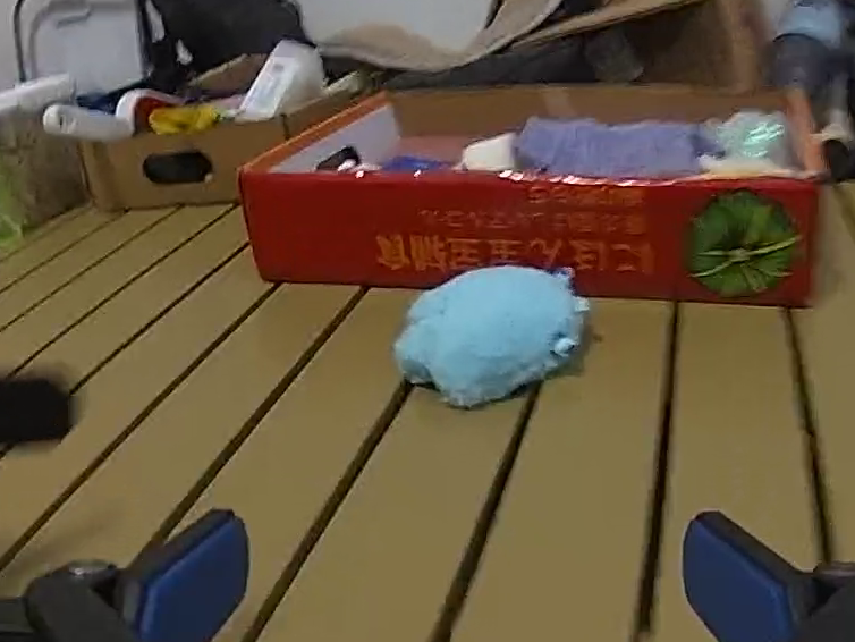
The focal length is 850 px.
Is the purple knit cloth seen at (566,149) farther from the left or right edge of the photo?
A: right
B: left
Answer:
B
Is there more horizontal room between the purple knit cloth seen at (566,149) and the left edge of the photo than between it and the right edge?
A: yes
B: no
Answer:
A
